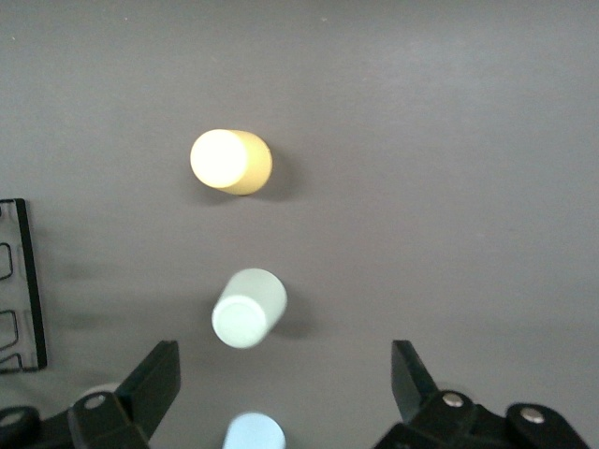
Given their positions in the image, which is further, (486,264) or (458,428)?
(486,264)

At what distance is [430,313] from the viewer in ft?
1.451

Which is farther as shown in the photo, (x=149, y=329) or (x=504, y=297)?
(x=149, y=329)

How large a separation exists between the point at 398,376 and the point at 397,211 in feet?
1.018

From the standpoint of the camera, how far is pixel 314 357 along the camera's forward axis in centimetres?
45.8

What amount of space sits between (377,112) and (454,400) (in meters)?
0.365

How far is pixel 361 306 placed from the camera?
0.446 meters

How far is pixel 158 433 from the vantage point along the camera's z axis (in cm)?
48.2

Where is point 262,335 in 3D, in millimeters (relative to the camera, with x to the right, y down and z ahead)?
(-41, 112, 372)

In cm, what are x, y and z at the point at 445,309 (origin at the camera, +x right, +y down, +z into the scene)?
(17.5, 10.2, 44.0)

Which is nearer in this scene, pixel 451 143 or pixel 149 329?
pixel 451 143

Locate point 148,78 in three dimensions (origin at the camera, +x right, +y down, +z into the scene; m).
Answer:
(-0.182, -0.175, 0.426)

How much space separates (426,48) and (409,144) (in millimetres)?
108

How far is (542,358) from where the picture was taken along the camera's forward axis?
0.441 meters

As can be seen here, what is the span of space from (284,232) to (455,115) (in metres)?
0.239

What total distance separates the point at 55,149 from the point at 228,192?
23.3 centimetres

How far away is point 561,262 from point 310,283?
11.78 inches

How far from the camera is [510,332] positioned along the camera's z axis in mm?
440

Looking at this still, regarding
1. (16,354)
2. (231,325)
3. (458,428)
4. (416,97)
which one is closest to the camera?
(458,428)

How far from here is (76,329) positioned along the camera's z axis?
47.0 cm

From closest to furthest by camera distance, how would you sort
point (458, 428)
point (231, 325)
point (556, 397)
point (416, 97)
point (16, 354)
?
point (458, 428) → point (231, 325) → point (416, 97) → point (556, 397) → point (16, 354)

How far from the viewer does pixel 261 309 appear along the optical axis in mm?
365

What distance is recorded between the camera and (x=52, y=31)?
0.426 metres
